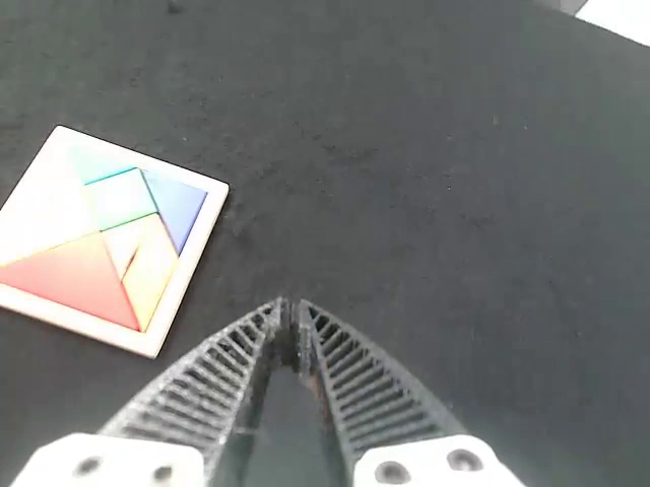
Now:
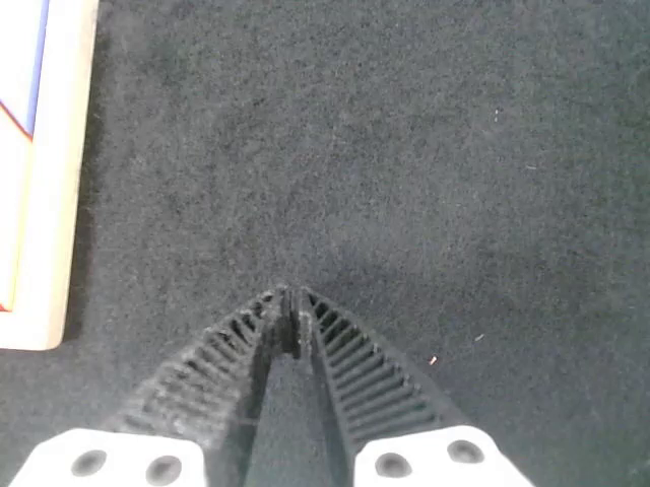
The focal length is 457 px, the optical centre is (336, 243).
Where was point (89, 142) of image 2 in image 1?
[203, 263]
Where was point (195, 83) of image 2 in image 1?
[259, 249]
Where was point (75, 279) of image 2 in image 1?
[178, 326]
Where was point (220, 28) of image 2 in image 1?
[277, 228]
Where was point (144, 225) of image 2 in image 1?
[218, 308]
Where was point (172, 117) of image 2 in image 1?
[245, 261]
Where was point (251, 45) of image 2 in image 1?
[289, 239]
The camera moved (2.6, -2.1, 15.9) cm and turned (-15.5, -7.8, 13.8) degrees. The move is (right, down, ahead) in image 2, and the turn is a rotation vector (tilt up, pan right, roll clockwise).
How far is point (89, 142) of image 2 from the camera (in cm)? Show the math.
Same point in image 1: (203, 263)
Lens distortion: small
Without the rotation = (203, 263) rotated by (15.5, 7.8, -13.8) degrees = (260, 164)
Parallax in x = 260 - 89 = 171 px
Pixels from centre = 260 - 336 = -76 px
Depth = (focal length * move right - pixels from centre * move ahead) / parallax = (457 * 2.6 - (-76) * 15.9) / 171 = (1188.2 - (-1208.4)) / 171 = 2396.6 / 171 = 14.0 cm
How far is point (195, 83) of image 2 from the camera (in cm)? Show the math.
Same point in image 1: (259, 249)
Lens distortion: small
Without the rotation = (259, 249) rotated by (15.5, 7.8, -13.8) degrees = (309, 136)
Parallax in x = 309 - 195 = 114 px
Pixels from centre = 309 - 336 = -27 px
Depth = (focal length * move right - pixels from centre * move ahead) / parallax = (457 * 2.6 - (-27) * 15.9) / 114 = (1188.2 - (-429.3)) / 114 = 1617.5 / 114 = 14.2 cm
